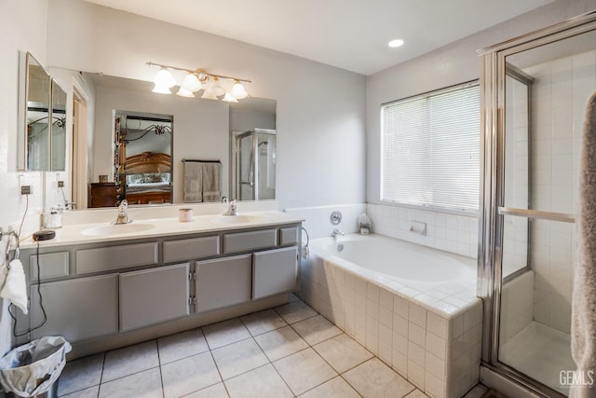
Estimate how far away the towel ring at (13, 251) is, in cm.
144.8
